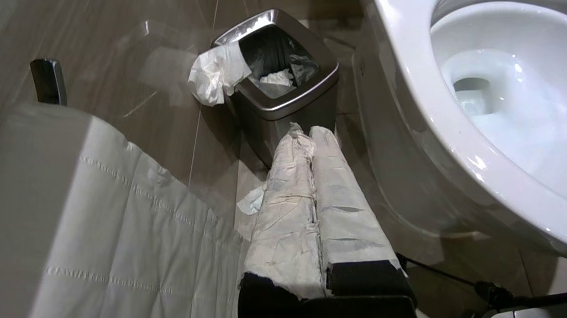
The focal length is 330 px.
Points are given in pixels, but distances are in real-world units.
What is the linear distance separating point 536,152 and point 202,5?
0.618 metres

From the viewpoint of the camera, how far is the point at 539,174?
46.5cm

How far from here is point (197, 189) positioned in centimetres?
56.1

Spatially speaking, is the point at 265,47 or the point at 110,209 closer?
the point at 110,209

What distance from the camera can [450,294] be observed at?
0.668m

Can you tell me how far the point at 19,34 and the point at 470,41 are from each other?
62.4 cm

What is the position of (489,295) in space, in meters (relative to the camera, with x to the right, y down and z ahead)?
(0.328, 0.218, 0.519)

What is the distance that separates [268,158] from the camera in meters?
0.755

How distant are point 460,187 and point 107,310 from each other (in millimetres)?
354

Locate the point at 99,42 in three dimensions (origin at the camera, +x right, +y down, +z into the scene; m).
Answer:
(-0.181, -0.115, 0.312)

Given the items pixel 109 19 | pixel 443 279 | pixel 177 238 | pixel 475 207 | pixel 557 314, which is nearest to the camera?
pixel 177 238

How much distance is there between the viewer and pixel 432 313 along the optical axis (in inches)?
25.84

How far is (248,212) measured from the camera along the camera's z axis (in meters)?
0.791

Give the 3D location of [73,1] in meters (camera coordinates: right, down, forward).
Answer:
(-0.184, -0.139, 0.276)

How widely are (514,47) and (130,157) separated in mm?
634

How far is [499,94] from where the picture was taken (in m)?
0.584

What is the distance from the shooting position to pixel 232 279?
37.3cm

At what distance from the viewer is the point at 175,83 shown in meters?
0.488

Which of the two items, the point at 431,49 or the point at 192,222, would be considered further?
the point at 431,49

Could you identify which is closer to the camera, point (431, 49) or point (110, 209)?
point (110, 209)

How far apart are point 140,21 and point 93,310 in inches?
13.59

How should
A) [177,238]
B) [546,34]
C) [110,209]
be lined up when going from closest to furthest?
1. [110,209]
2. [177,238]
3. [546,34]

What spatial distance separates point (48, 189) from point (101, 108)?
0.641ft
